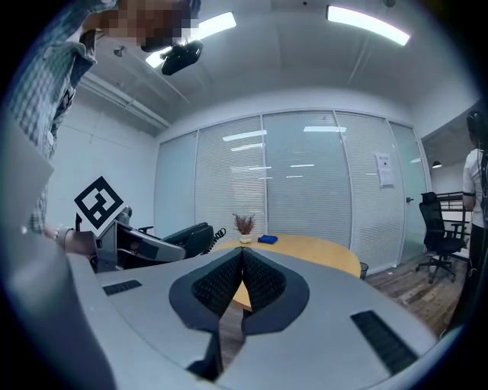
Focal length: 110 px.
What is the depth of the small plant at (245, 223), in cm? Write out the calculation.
Actual size ≈ 16.2 cm
Edge pixels: (235, 223), (254, 223)
Size in pixels = 254 - 235 = 19 px
Depth = focal length * actual size / size in pixels = 110 * 16.2 / 19 = 93.8 cm
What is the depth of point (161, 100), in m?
1.878
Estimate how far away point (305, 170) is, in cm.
126.4
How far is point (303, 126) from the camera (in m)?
1.296
